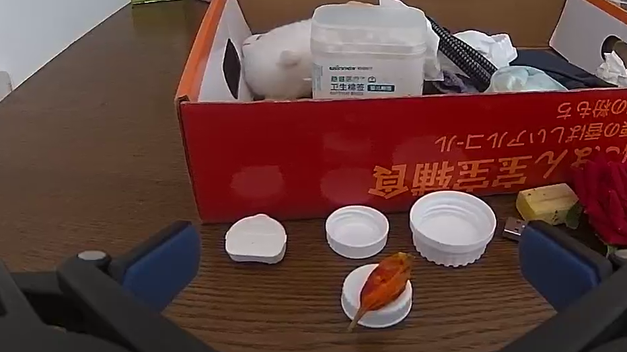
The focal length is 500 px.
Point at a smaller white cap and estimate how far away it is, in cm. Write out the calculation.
Position in the image: (356, 231)
Edge pixels: (325, 232), (388, 232)
Apparent span = 388 - 325 = 63 px
True span ≈ 3.0 cm
Distance = focal length * true span / apparent span = 500 * 3.0 / 63 = 23.8 cm
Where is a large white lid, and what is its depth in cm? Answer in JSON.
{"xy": [453, 228], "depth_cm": 22.9}
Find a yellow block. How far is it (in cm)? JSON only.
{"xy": [545, 201], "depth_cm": 25.2}
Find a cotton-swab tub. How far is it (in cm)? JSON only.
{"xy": [369, 55], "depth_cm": 27.7}
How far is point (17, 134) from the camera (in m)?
0.314
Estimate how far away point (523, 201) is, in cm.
25.7
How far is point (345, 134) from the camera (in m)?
0.228
